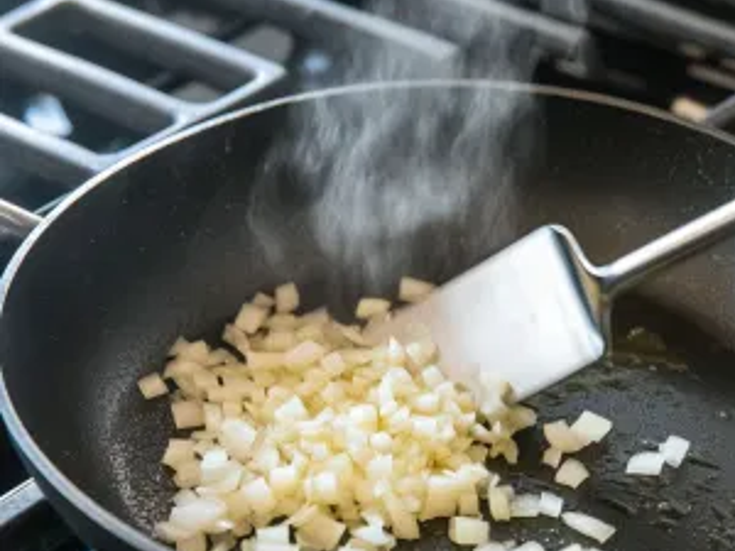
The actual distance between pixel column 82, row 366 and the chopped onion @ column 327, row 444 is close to 9.4 centimetres.
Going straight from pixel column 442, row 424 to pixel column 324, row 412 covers 4.3 centimetres.
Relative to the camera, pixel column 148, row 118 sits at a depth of 104.8 centimetres.
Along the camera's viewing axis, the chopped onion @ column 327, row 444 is 91.8 centimetres out.
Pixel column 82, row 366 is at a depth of 94.7 centimetres.
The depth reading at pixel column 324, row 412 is 94.1 centimetres.
